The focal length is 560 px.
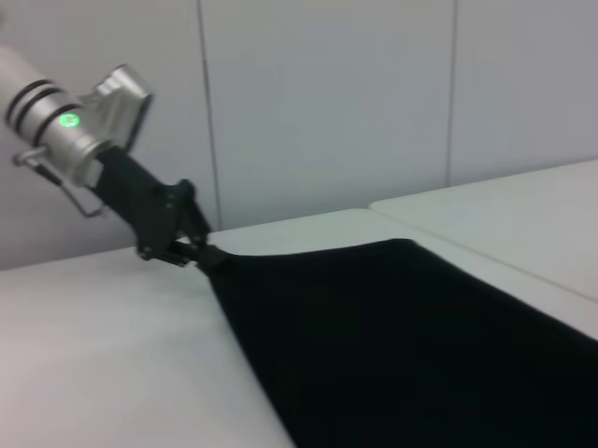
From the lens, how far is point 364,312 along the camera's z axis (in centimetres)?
50.6

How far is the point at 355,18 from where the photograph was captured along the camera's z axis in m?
0.824

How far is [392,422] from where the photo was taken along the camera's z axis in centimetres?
35.6

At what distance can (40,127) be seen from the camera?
0.515 m

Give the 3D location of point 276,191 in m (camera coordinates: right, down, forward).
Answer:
(-0.044, -0.051, 0.861)

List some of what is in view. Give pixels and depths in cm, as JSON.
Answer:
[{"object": "cloth", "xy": [402, 335], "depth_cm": 46.2}, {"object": "pale panelled wall", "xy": [328, 103], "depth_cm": 84.9}]

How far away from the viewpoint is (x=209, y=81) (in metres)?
0.779

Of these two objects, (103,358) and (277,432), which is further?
(103,358)

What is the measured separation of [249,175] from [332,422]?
1.736 feet

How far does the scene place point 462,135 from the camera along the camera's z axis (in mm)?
953

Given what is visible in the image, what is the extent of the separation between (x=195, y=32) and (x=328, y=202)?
0.319 meters

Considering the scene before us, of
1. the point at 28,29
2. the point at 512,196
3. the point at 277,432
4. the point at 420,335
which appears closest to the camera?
the point at 277,432

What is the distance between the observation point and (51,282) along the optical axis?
2.087ft

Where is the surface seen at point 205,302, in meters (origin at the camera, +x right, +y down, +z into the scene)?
(-0.099, 0.077, 0.561)

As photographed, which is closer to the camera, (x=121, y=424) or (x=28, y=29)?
(x=121, y=424)

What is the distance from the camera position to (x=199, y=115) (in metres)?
0.787

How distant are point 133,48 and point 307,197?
12.87 inches

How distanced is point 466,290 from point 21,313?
0.433m
